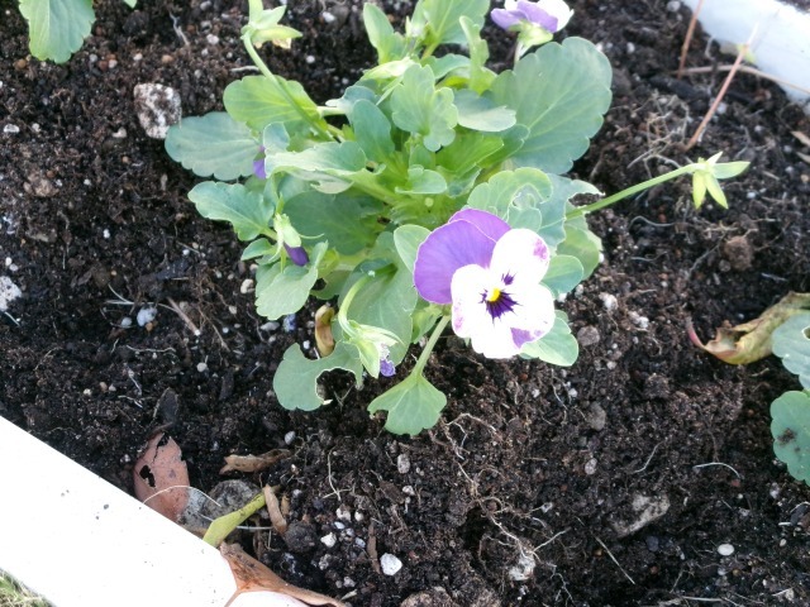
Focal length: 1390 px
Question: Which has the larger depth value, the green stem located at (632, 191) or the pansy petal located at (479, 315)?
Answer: I think the green stem.

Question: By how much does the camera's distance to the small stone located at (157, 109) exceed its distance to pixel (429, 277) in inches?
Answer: About 4.9 inches further away.

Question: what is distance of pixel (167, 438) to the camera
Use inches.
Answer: Approximately 19.1 inches.

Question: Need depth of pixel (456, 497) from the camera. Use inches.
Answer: Looks like 18.1 inches.

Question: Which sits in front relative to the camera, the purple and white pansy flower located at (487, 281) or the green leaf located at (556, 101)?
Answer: Closer: the purple and white pansy flower

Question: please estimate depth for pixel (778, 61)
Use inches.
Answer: I'd estimate 21.7 inches.

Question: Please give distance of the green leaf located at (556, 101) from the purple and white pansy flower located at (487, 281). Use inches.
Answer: 4.3 inches or so.

